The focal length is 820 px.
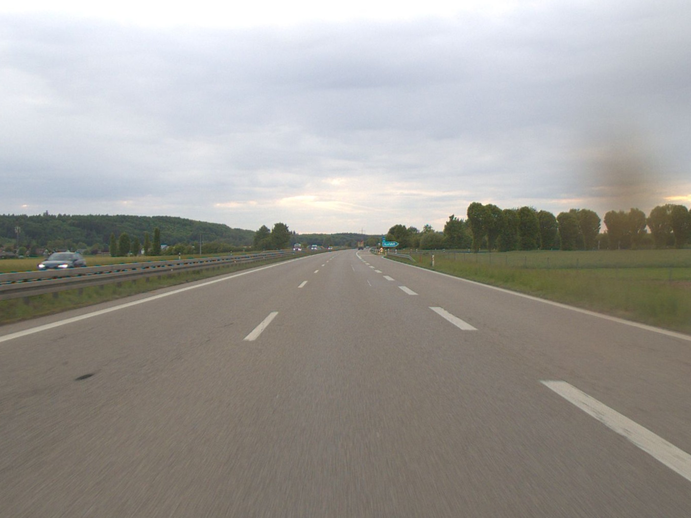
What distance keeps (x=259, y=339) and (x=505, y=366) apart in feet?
15.1

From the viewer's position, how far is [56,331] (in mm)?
14944

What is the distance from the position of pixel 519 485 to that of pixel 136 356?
735 cm

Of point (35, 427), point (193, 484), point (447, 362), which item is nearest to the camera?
point (193, 484)

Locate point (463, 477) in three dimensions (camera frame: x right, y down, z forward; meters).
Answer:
(0.80, 1.41, 5.59)

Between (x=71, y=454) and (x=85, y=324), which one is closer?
(x=71, y=454)

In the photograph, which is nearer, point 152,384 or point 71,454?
point 71,454

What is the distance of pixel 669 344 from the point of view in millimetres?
13230

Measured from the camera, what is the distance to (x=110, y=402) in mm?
8160

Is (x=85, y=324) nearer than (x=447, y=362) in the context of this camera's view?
No

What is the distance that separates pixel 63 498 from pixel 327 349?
747 centimetres

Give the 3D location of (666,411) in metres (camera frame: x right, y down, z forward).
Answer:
(3.04, 1.38, 7.80)

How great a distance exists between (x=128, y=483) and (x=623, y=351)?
881 centimetres

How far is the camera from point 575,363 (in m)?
11.0

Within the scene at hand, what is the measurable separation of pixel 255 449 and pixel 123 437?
119 centimetres

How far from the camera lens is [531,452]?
6196 millimetres

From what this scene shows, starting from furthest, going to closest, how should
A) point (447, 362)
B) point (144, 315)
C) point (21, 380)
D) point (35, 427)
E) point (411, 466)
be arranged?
point (144, 315) → point (447, 362) → point (21, 380) → point (35, 427) → point (411, 466)

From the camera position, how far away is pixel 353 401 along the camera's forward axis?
27.1ft

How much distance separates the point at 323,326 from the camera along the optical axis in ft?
52.6

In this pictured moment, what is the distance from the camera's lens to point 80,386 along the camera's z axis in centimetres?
910

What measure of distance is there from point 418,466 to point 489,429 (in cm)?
137

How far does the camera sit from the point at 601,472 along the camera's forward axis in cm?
571

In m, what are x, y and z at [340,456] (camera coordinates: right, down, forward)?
(-0.03, 1.39, 6.11)
